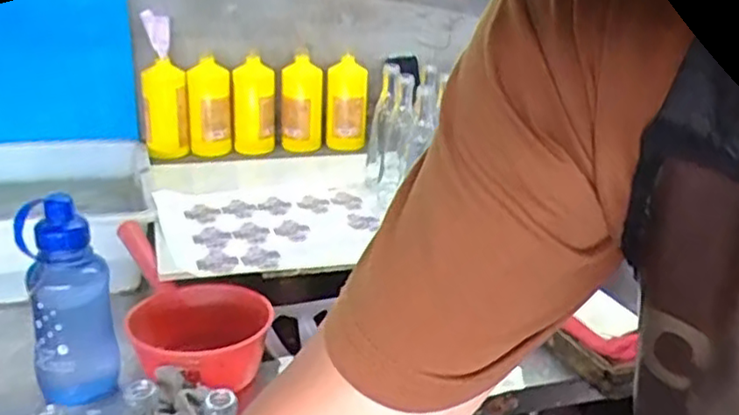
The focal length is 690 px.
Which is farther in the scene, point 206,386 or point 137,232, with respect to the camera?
point 137,232

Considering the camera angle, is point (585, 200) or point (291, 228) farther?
point (291, 228)

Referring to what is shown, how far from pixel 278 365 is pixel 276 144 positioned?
731mm

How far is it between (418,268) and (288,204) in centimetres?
95.1

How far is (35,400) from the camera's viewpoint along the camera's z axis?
2.806ft

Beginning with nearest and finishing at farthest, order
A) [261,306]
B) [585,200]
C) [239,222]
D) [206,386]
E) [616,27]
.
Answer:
[616,27] → [585,200] → [206,386] → [261,306] → [239,222]

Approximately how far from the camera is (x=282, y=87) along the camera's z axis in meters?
1.581

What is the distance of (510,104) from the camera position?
0.239 metres

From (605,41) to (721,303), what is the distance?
9.5cm

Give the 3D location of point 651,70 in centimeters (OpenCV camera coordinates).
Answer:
(9.2, -4.5, 22.4)

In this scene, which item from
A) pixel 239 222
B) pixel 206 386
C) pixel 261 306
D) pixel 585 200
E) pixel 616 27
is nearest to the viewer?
pixel 616 27

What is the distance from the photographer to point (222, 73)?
1612 millimetres

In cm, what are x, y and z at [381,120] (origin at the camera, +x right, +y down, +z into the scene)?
(2.2, -16.4, 129.6)

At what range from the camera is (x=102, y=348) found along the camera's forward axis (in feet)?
2.830

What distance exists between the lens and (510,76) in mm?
237

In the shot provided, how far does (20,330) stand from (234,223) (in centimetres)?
34.2

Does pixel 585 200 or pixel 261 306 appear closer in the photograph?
pixel 585 200

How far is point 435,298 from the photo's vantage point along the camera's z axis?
0.829 feet

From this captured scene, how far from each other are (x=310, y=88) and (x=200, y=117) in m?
0.282

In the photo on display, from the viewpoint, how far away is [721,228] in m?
0.215

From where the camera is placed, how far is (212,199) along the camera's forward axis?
3.838 feet

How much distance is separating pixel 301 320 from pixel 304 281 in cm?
6.5

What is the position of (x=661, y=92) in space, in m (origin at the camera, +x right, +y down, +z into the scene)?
(0.096, -0.038, 0.226)
